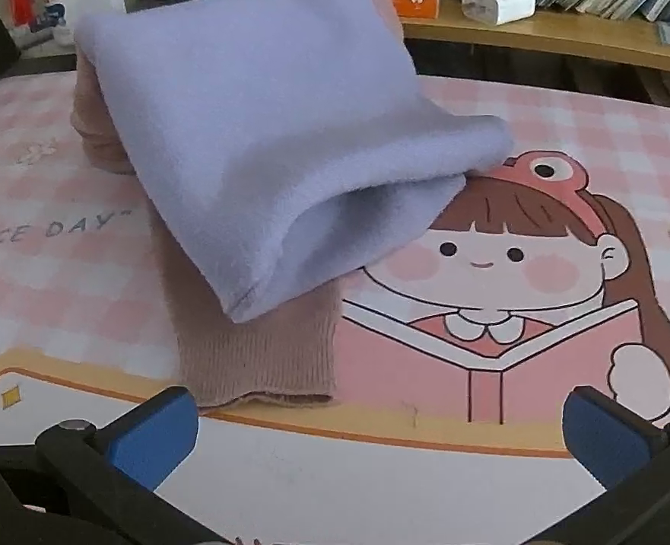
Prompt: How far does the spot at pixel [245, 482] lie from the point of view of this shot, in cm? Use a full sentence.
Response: Along the camera's viewing axis, the spot at pixel [245, 482] is 21.8cm out.

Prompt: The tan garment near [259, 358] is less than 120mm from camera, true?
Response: no

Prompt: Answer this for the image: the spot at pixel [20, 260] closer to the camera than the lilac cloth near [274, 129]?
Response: no

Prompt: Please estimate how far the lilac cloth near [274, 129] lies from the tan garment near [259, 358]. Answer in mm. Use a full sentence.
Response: The segment joining the lilac cloth near [274, 129] and the tan garment near [259, 358] has a length of 115mm.

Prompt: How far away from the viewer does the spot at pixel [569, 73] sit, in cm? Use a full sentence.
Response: In this image, the depth of the spot at pixel [569, 73] is roughly 62.1cm.

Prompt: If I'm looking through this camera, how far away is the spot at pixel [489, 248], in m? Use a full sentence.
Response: Relative to the camera, the spot at pixel [489, 248] sits at a depth of 0.304m.

